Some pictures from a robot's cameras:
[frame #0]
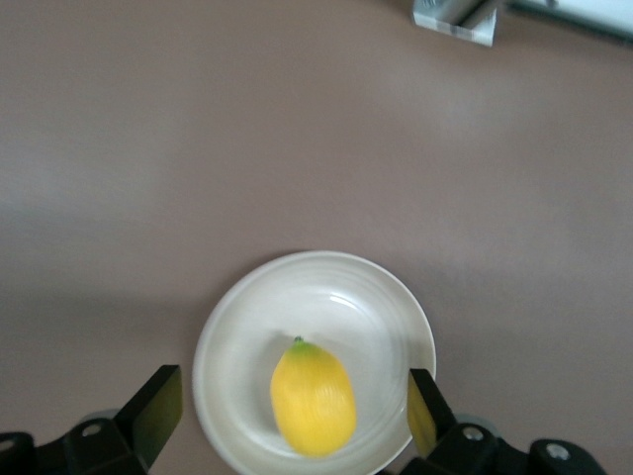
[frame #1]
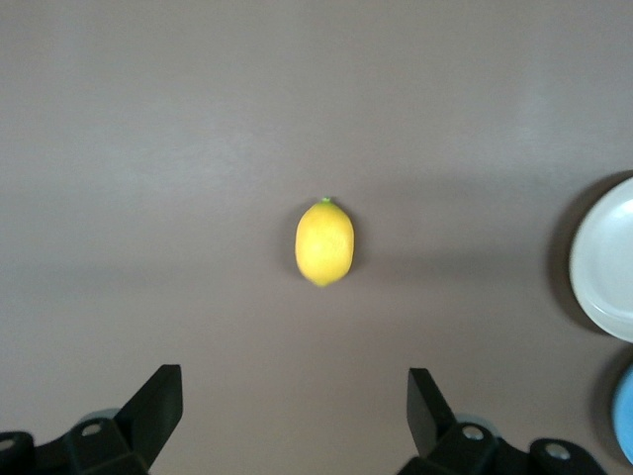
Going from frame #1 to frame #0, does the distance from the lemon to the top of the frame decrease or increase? increase
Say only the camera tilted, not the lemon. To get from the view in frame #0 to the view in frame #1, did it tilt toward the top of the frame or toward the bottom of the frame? toward the bottom of the frame
